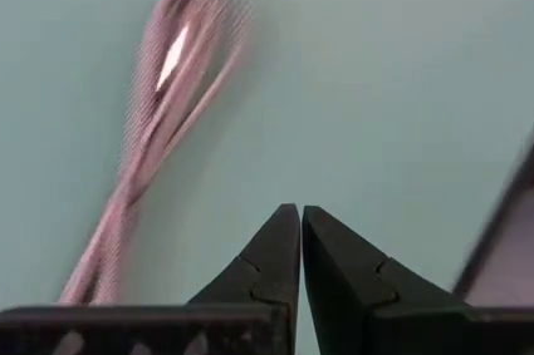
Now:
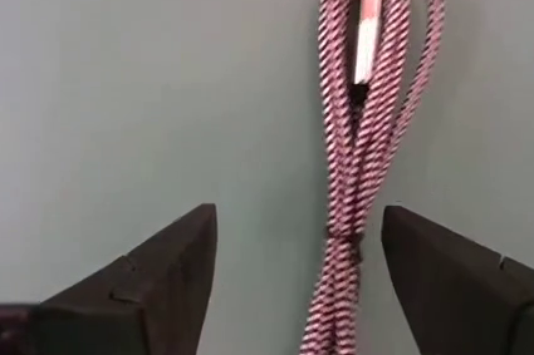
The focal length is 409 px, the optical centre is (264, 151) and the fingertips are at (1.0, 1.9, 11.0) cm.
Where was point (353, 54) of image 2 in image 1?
[160, 70]
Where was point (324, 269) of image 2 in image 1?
[102, 222]
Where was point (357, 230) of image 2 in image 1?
[132, 190]
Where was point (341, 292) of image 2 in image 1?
[115, 237]
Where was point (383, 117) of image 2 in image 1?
[173, 112]
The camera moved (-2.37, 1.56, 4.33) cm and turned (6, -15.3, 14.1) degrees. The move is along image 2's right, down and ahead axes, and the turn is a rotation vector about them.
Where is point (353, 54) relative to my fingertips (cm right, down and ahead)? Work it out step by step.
In image 1: (160, 70)
Lens distortion: small
With the camera's turn undone = (160, 70) rotated by (-6, 15.3, -14.1) degrees = (260, 129)
Shift in x = 260 - 353 = -93 px
Pixels from centre = 260 - 264 = -4 px
Depth = (focal length × move right - pixels from centre × move ahead) / shift = (409 × (-2.37) - (-4) × 4.33) / (-93) = (-969.33 - (-17.32)) / (-93) = -952.01 / (-93) = 10.2 cm
Right of the camera = (x - centre x) × depth / focal length = (353 - 264) × 10.2 / 409 = 2.2 cm
Down from the camera = (y - centre y) × depth / focal length = (54 - 151) × 10.2 / 409 = -2.4 cm
From the fingertips = (right, down, depth) - fingertips = (2.2, -2.4, 10.2) - (1.0, 1.9, 11.0) = (1.2, -4.3, -0.8) cm
Between the fingers? no
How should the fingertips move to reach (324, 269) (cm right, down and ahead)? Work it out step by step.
In image 1: (102, 222)
Lens distortion: small
With the camera's turn undone = (102, 222) rotated by (-6, 15.3, -14.1) degrees = (241, 285)
Shift in x = 241 - 324 = -83 px
Pixels from centre = 241 - 264 = -23 px
Depth = (focal length × move right - pixels from centre × move ahead) / shift = (409 × (-2.37) - (-23) × 4.33) / (-83) = (-969.33 - (-99.59)) / (-83) = -869.74 / (-83) = 10.5 cm
Right of the camera = (x - centre x) × depth / focal length = (324 - 264) × 10.5 / 409 = 1.5 cm
Down from the camera = (y - centre y) × depth / focal length = (269 - 151) × 10.5 / 409 = 3.0 cm
From the fingertips = (right, down, depth) - fingertips = (1.5, 3.0, 10.5) - (1.0, 1.9, 11.0) = (0.5, 1.1, -0.5) cm
Between the fingers? yes
